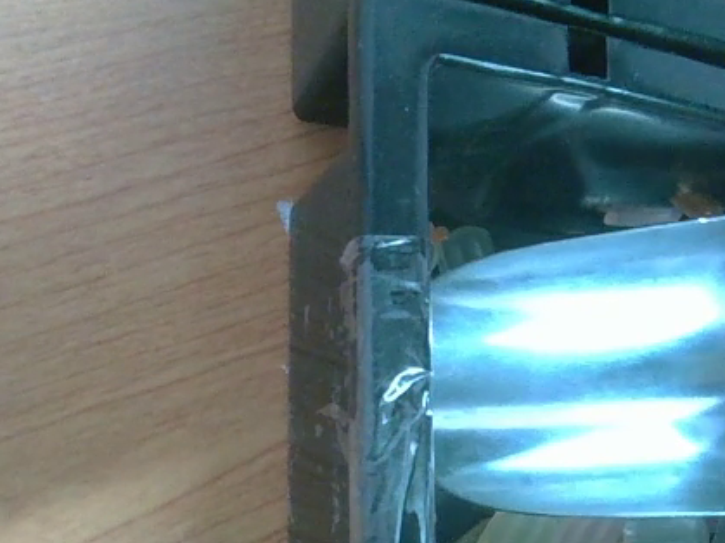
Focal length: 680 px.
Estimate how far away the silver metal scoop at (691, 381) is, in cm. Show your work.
Actual size: about 5.7 cm
Endpoints: (689, 223), (693, 512)
Apparent size = sqrt((693 - 689)^2 + (512 - 223)^2) = 289 px
Depth = focal length * actual size / apparent size = 680 * 5.7 / 289 = 13.4 cm
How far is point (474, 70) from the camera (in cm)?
9.6
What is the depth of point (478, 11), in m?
0.096
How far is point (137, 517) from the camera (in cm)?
14.4
